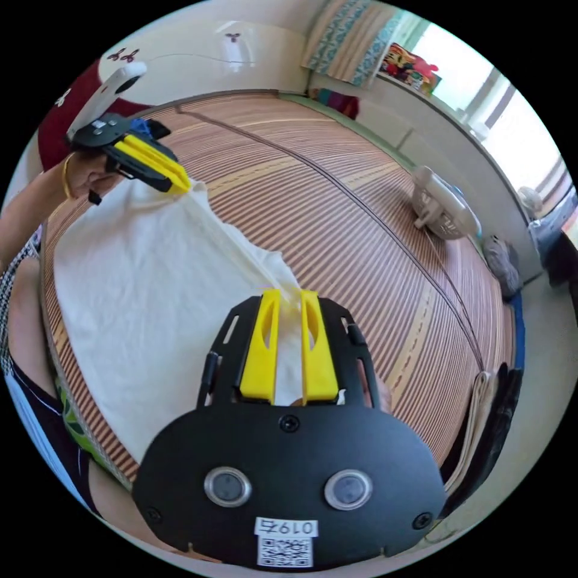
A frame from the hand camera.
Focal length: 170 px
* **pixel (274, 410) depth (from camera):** 48 mm
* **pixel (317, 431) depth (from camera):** 42 mm
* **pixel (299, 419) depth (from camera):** 46 mm
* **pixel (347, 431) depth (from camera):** 41 mm
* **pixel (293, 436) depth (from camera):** 41 mm
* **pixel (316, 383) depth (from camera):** 63 mm
